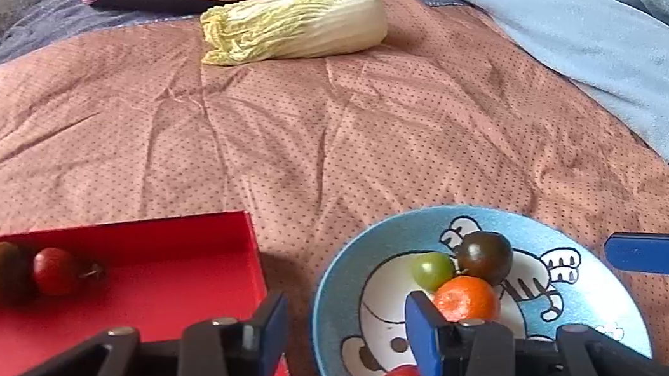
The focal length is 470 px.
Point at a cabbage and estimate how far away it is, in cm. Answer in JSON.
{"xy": [295, 25], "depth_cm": 48.1}
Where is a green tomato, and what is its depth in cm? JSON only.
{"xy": [432, 270], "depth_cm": 28.5}
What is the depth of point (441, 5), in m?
0.696
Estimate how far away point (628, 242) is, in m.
0.190
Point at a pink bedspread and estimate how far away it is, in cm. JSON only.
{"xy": [339, 140], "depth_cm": 40.1}
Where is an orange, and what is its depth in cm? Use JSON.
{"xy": [466, 298], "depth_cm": 25.2}
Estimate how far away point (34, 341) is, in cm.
22.1
